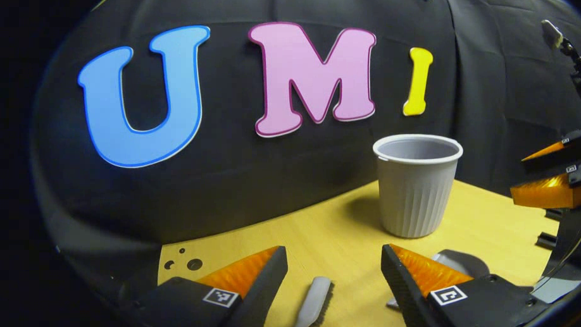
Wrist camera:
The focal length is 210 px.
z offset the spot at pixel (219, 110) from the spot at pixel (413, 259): 26 centimetres
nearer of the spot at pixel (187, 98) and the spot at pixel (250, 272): the spot at pixel (250, 272)
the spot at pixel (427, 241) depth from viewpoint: 33 centimetres
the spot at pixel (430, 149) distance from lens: 38 centimetres
